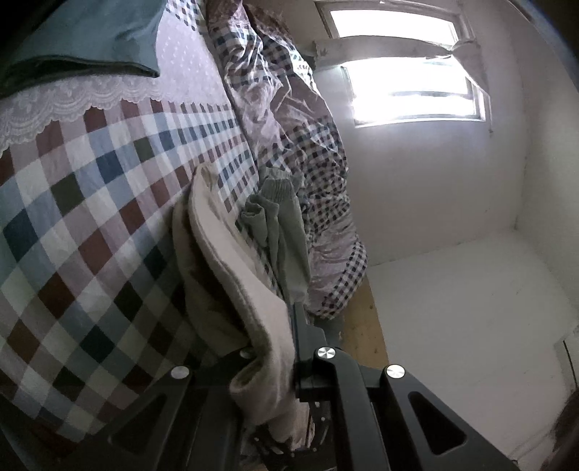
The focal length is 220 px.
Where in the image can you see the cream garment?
[232, 268]

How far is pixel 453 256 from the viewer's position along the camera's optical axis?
5.257 ft

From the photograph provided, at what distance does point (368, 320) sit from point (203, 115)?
4.794 feet

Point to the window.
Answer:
(409, 91)

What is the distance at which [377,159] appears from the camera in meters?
1.312

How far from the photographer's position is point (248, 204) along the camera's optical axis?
0.466m

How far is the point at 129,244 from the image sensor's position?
15.5cm

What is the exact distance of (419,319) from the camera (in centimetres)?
132.3

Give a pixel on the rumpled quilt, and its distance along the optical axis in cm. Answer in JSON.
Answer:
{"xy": [308, 138], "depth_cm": 81.3}

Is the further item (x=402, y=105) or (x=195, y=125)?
(x=402, y=105)

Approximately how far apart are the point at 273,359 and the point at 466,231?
7.491 ft

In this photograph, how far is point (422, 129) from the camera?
1.133 metres

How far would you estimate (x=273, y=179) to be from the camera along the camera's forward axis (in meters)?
0.483

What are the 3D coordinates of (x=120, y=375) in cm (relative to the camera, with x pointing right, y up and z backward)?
(-13.5, -10.2, -12.6)

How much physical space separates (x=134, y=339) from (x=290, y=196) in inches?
17.60

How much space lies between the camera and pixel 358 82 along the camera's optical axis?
108.8 centimetres

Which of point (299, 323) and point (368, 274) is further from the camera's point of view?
point (368, 274)

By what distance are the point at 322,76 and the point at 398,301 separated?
1.623 metres

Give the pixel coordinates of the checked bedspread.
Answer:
(91,188)

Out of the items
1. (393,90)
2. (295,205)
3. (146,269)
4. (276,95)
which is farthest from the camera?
(393,90)

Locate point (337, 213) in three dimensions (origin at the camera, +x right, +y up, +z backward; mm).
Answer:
(282, 205, -1164)

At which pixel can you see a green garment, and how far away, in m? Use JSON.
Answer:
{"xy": [279, 225], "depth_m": 0.529}
